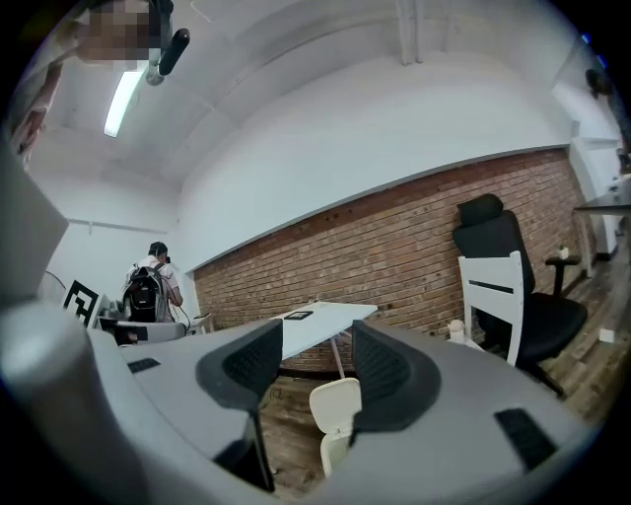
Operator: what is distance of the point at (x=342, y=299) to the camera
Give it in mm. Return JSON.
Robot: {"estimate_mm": 1084}
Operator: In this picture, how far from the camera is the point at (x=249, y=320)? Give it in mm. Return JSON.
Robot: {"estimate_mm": 1432}
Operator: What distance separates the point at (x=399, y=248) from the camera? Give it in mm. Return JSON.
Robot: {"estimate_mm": 957}
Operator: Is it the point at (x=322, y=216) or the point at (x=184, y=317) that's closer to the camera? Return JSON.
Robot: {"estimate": "point at (x=322, y=216)"}
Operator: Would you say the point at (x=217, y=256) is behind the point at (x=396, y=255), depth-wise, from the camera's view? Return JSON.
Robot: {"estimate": true}
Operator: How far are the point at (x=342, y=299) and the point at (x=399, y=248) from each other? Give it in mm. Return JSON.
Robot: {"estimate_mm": 561}
